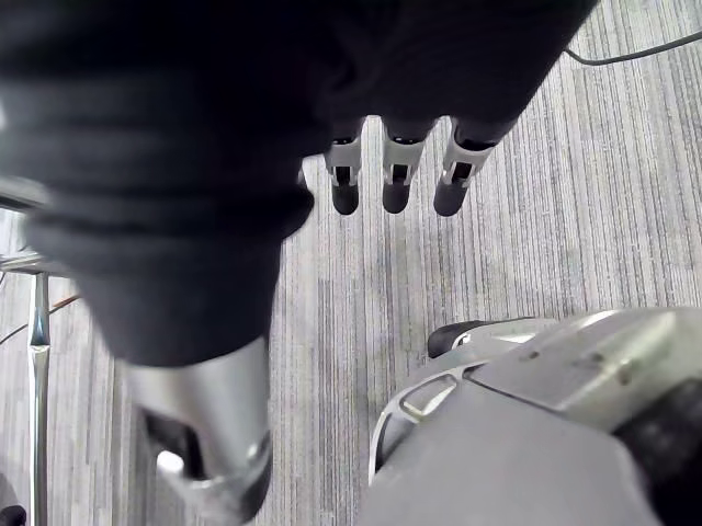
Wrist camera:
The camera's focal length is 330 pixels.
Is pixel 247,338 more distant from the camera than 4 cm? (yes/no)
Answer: Yes.
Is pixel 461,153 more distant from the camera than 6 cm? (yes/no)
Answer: Yes.
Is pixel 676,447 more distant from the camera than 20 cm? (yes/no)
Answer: No.
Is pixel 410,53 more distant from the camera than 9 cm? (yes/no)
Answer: No.
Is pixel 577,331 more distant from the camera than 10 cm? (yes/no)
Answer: Yes.
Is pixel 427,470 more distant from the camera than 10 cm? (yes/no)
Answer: Yes.
